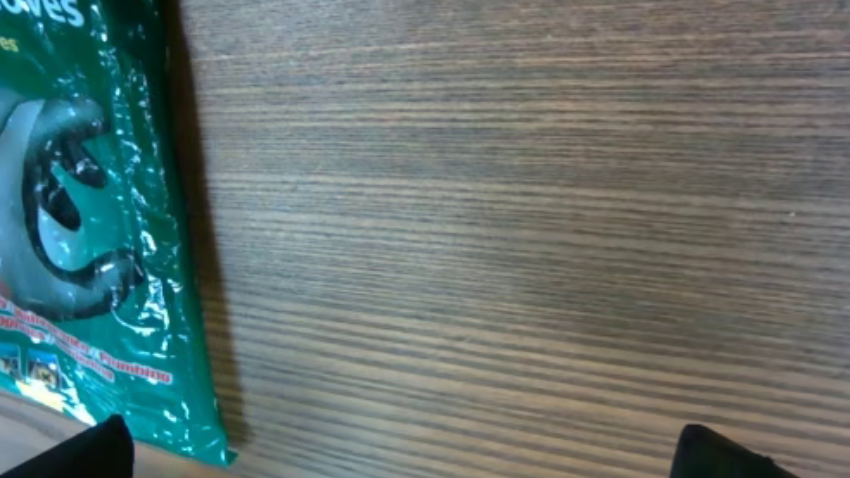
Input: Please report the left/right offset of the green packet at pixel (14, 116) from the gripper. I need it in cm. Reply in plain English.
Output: Maybe 11.2 cm to the left.
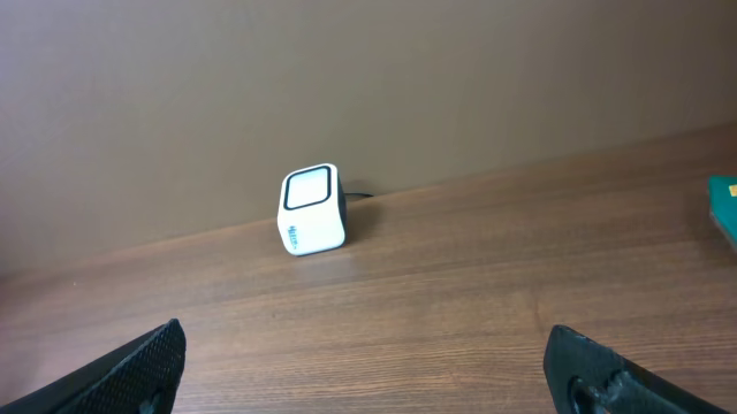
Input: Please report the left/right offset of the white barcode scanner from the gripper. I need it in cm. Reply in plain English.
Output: Maybe 7.6 cm to the left.
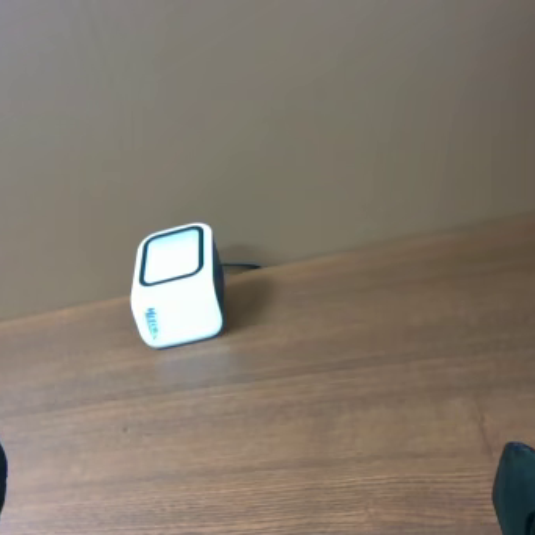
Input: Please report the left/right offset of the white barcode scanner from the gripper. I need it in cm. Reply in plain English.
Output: Maybe 7.6 cm to the left.
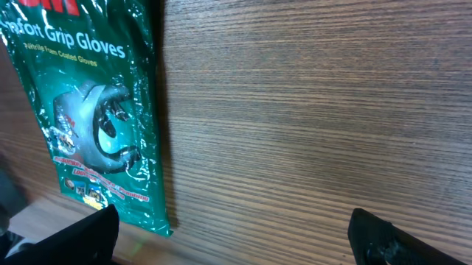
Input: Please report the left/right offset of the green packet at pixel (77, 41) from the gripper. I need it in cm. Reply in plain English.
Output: Maybe 9.9 cm to the left.
